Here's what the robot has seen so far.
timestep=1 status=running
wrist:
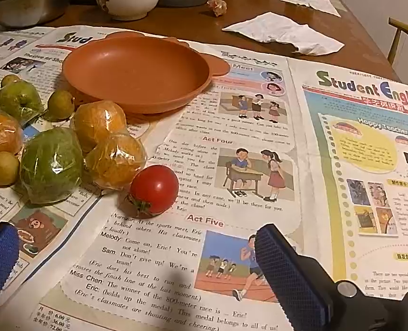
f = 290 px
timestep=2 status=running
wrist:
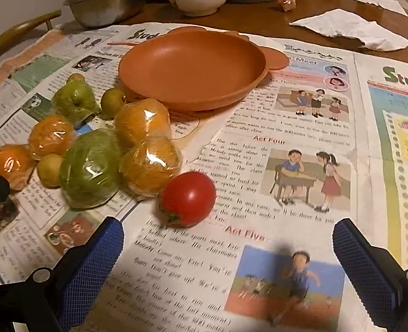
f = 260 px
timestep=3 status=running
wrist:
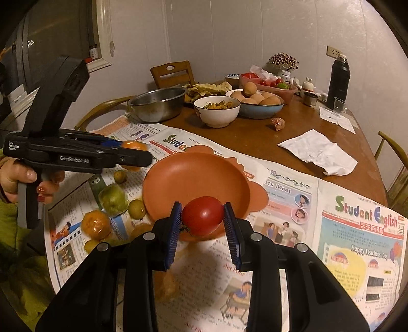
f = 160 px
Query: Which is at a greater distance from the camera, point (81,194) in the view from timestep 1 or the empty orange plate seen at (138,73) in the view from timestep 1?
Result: the empty orange plate seen at (138,73) in the view from timestep 1
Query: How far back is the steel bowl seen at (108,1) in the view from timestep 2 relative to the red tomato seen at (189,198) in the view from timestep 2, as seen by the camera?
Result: 230 mm
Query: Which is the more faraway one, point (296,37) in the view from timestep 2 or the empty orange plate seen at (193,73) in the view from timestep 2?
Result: point (296,37) in the view from timestep 2
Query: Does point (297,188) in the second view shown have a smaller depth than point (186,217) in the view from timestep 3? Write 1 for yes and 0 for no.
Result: 0
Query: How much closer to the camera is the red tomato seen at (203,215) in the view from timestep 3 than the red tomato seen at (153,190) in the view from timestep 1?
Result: 66 mm
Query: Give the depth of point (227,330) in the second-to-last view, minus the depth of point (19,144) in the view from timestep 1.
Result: -86 mm
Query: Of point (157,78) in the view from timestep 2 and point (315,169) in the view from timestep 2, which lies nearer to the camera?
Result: point (315,169) in the view from timestep 2
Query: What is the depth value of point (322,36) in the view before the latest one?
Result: 316 mm
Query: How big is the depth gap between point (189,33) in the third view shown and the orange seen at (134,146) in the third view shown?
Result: 793 mm
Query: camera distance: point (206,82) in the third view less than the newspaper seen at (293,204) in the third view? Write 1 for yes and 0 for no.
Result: 0
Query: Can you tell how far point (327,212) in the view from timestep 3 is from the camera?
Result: 172 mm
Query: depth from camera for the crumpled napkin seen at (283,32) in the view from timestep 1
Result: 441 mm
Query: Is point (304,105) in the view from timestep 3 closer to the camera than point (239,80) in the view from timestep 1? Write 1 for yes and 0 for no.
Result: 0
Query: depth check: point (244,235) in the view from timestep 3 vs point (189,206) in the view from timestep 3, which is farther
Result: point (189,206) in the view from timestep 3
